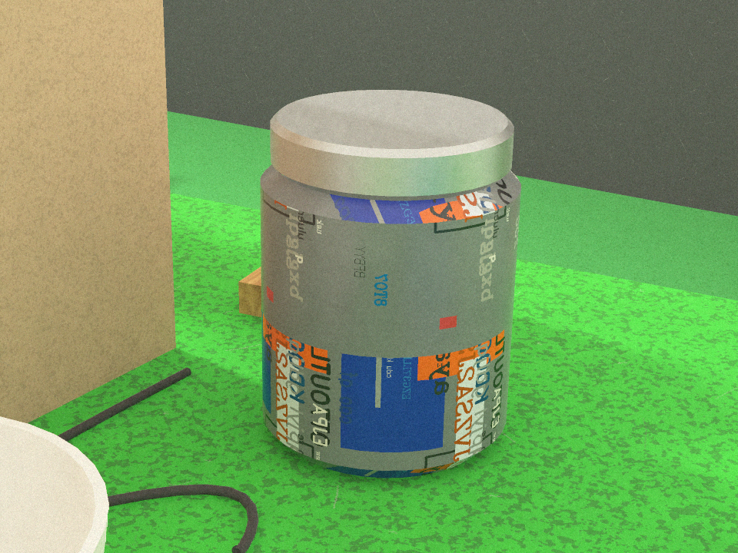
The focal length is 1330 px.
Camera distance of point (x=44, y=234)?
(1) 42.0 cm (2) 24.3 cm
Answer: 1
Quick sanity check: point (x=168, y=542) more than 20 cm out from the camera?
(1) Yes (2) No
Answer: 1
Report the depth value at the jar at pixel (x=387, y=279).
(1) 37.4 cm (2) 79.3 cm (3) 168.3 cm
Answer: 1
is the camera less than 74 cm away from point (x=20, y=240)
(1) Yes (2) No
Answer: 1
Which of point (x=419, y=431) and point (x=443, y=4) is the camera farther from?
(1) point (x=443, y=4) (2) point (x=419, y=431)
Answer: 1
